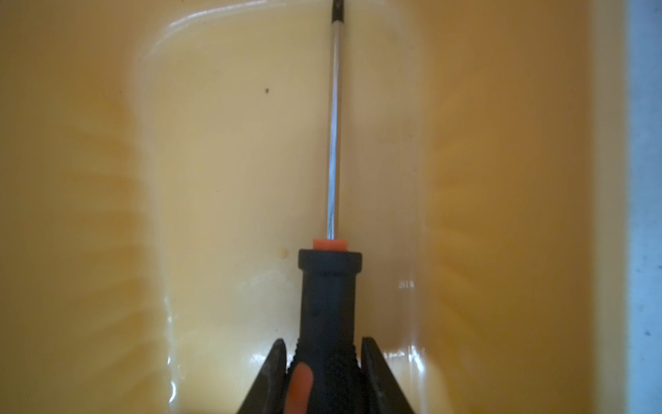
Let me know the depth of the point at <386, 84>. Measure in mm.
About 102 millimetres.
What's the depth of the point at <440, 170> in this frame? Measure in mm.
I'd estimate 96 millimetres.
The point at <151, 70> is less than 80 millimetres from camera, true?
No
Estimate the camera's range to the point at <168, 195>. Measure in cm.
Around 12 centimetres.
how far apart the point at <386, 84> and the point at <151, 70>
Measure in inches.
My estimate is 4 inches.
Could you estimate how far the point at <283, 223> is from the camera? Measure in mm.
Looks like 114 millimetres.
